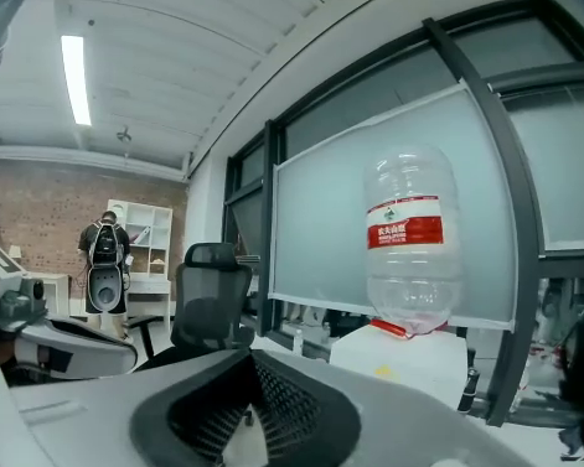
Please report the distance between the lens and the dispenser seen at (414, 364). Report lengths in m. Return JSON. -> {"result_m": 0.28}
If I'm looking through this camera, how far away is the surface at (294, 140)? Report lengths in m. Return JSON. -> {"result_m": 1.79}
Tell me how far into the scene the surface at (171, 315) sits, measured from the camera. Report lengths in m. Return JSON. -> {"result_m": 2.18}
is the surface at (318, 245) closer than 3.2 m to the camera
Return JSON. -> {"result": true}
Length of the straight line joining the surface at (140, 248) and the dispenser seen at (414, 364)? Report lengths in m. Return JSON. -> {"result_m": 3.17}
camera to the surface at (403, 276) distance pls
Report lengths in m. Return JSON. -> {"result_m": 0.38}
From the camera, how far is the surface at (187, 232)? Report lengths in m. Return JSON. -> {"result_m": 2.64}
